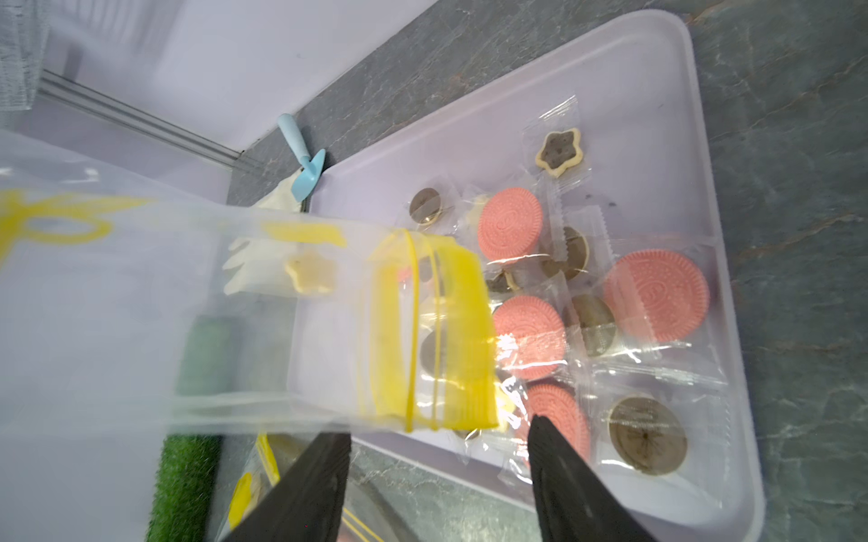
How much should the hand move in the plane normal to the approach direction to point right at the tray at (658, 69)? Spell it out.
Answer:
Thirteen centimetres right and ten centimetres up
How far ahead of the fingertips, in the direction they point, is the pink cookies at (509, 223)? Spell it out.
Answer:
Thirteen centimetres
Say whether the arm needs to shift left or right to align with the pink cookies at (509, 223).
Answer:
Right
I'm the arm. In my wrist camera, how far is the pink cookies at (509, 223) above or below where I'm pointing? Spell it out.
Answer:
Two centimetres up
